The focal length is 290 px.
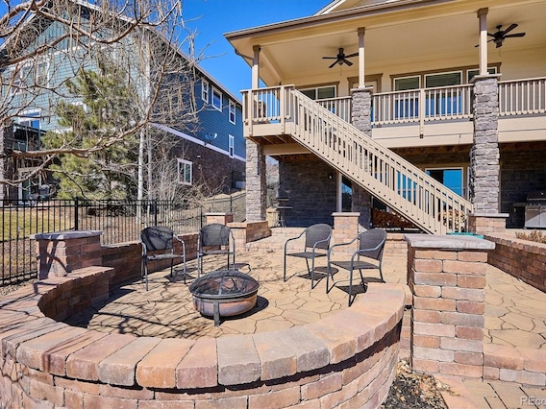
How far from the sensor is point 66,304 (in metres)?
2.82

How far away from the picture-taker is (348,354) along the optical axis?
1.55 meters

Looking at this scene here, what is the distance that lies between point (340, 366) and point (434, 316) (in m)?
0.90

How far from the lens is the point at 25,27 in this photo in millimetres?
2665

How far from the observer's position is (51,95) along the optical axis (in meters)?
3.27

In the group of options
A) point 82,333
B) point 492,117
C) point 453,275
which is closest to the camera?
point 82,333

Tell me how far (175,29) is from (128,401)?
3.00m

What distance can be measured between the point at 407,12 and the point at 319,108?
3.07 m

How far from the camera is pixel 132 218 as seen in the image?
27.7 feet

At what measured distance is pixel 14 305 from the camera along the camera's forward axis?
2139 mm

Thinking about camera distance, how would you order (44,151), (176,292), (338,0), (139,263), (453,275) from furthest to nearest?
(338,0)
(139,263)
(176,292)
(44,151)
(453,275)

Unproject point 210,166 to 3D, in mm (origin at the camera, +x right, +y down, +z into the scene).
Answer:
(-3453, -2093, 16002)

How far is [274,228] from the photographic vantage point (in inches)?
337

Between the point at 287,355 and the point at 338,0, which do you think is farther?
the point at 338,0

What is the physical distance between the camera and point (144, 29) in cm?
291

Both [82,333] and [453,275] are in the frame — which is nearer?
[82,333]

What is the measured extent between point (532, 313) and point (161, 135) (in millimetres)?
11708

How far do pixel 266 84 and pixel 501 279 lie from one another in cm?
929

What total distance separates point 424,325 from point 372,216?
22.3ft

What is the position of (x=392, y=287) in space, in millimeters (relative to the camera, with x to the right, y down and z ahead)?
(1022, 708, 2467)

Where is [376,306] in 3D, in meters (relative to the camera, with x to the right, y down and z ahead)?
(0.73, 0.72, 2.04)

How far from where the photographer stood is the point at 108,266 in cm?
393

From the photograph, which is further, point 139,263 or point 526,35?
point 526,35
